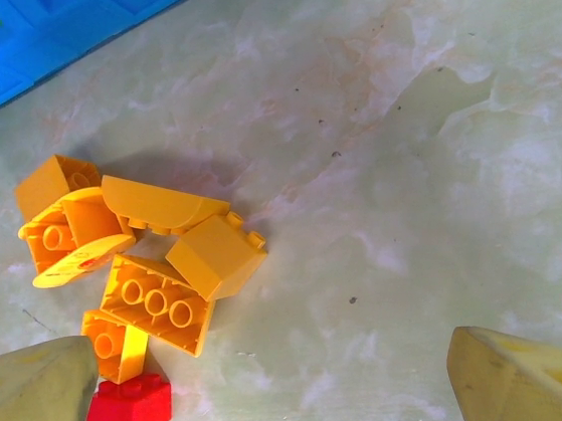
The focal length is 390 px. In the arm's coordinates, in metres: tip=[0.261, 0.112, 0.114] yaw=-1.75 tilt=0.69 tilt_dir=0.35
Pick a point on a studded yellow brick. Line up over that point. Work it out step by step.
Studded yellow brick: pixel (156, 302)
Where the gripper would land: (353, 301)
Gap right in the picture: about -0.098 m
Gap up in the picture: about -0.002 m
Picture right, in the arm's axes = (cos(yaw), sin(yaw)) = (cos(-1.75), sin(-1.75)) = (-0.178, -0.984)
Picture up, in the arm's axes = (-sin(yaw), cos(yaw)) = (0.984, -0.178)
Move = gap right * picture right + gap up * picture up = -0.098 * (-0.178, -0.984) + (-0.002) * (0.984, -0.178) = (0.015, 0.097) m
Target = tip + move = (0.261, 0.112) + (0.015, 0.097) = (0.276, 0.209) m
Distance to move = sqrt(0.015^2 + 0.097^2) = 0.098 m
Lined up already (within 0.02 m)? 0.098 >= 0.02, so no
